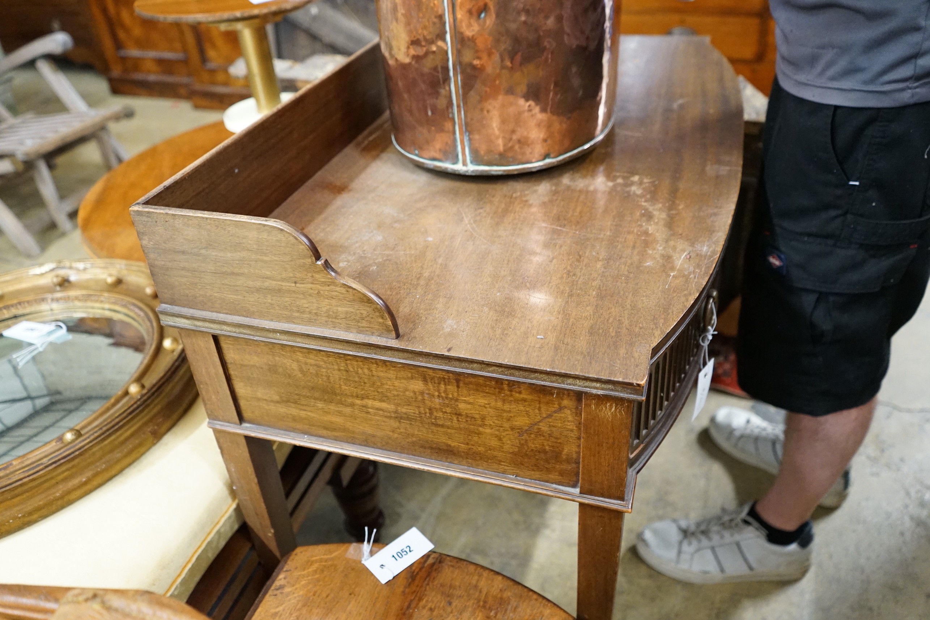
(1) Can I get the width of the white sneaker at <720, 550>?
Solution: It's about 0.3ft across.
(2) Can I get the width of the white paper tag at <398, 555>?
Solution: It's about 0.1ft across.
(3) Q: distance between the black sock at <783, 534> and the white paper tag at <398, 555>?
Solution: Approximately 2.0ft.
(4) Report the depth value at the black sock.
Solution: 4.8ft, roughly.
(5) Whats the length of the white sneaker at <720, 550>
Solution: It's about 0.8ft long.
